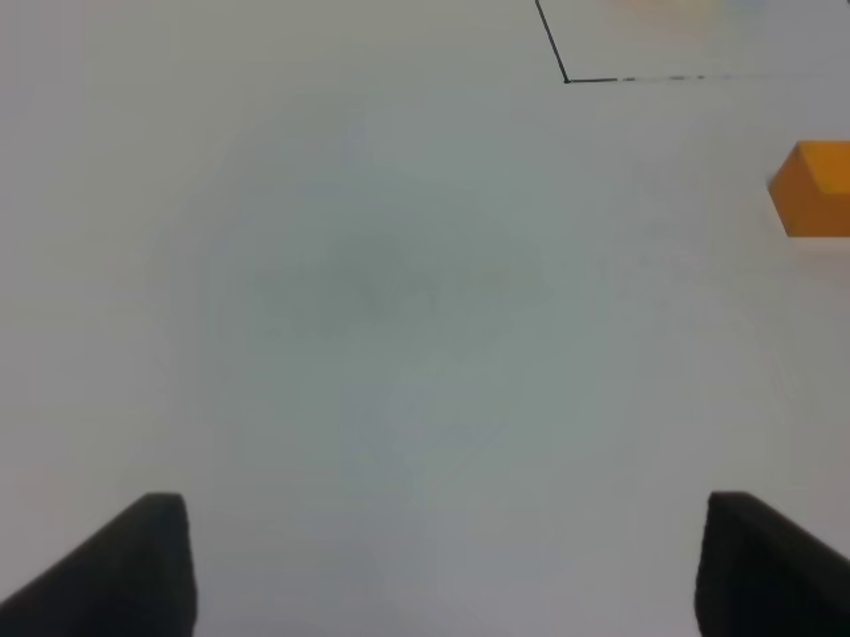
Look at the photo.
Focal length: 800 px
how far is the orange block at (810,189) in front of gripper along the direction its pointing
32.4 cm.
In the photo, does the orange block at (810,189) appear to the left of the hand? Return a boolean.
False
